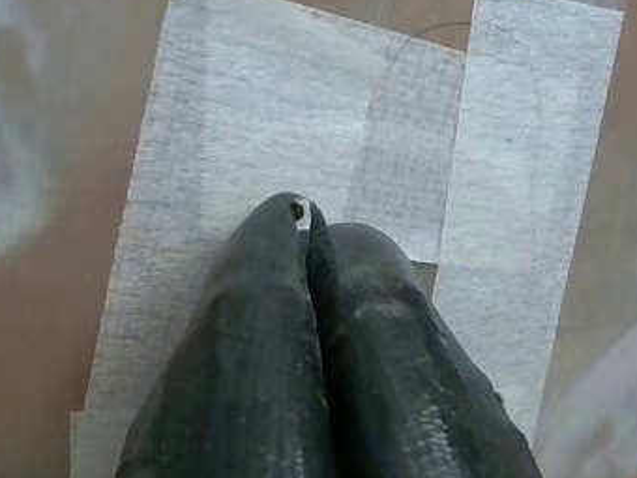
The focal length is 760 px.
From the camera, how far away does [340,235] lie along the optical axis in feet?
0.347

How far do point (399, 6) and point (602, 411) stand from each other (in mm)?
94

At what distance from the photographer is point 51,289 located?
9.0 cm

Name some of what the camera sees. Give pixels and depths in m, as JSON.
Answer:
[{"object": "tiny metal glint", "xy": [298, 209], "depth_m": 0.104}]

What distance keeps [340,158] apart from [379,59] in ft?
0.050

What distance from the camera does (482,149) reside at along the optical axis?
0.121 meters

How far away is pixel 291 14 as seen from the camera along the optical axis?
0.321 feet

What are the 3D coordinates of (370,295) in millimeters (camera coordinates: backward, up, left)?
(-86, -6, -6)

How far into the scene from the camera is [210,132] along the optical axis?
0.316 ft

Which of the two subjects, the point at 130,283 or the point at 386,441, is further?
the point at 130,283

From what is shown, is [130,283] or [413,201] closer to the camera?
[130,283]

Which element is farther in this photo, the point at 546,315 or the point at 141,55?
the point at 546,315

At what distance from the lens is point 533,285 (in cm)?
13.4

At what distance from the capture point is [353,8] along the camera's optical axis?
103 mm

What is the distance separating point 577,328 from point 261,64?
0.267 feet

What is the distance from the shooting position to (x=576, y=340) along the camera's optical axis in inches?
5.67

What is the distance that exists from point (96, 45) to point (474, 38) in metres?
0.058

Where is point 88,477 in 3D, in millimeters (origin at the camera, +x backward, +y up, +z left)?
(-100, -32, 31)
